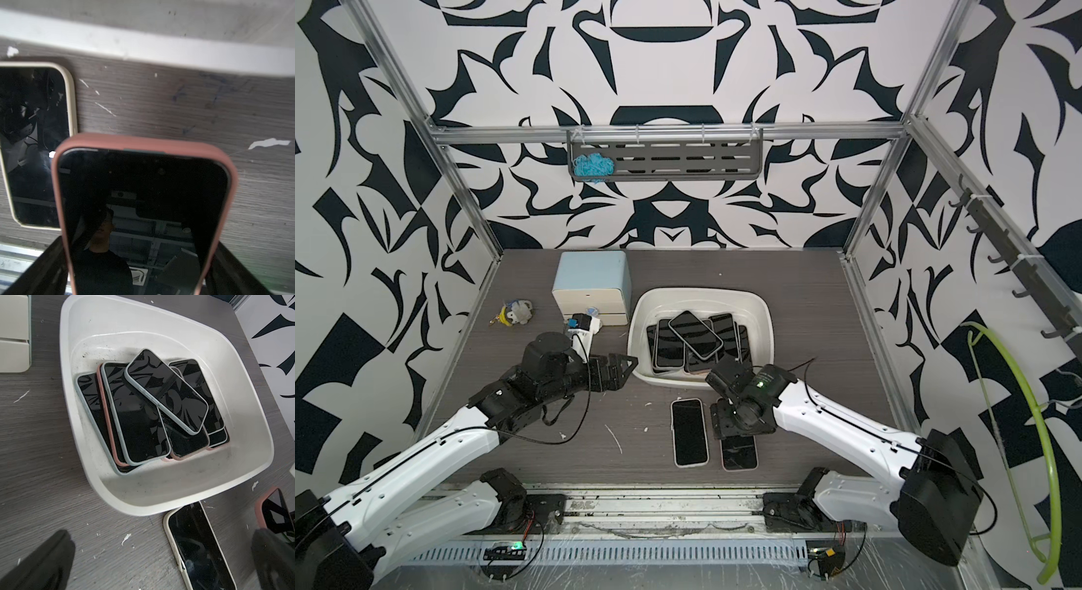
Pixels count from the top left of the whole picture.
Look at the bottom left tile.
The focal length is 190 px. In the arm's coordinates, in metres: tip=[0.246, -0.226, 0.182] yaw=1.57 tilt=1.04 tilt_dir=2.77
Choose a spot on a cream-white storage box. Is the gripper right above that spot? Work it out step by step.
Cream-white storage box: pixel (67, 356)
Going straight down, the gripper lands at: (83, 539)
Gap right in the image ≈ -0.062 m
Gap up in the image ≈ 0.162 m
Image right, in the arm's axes = (cos(yaw), sin(yaw)) = (cos(1.57), sin(1.57)) = (0.001, 1.000)
Image up, in the arm's axes = (-sin(yaw), cos(yaw)) = (-1.000, 0.001)
Move = gap right × image right + gap up × image up = -0.062 × (0.001, 1.000) + 0.162 × (-1.000, 0.001) = (-0.162, -0.062) m
Target = tip + move = (0.246, -0.226) + (-0.162, -0.062) = (0.084, -0.288) m
Length of the move = √((-0.162)² + (-0.062)²) = 0.173 m
Lined up (within 0.02 m)? 0.173 ≥ 0.02, so no
